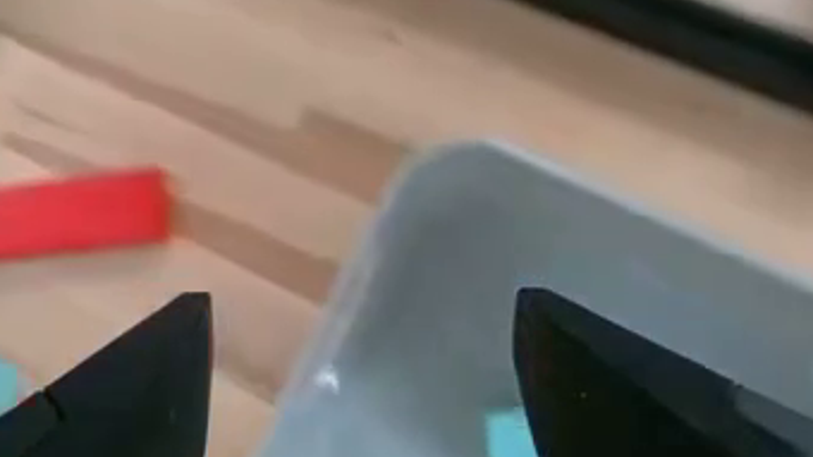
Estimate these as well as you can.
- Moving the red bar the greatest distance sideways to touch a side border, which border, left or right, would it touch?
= right
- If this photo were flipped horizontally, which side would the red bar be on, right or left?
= right
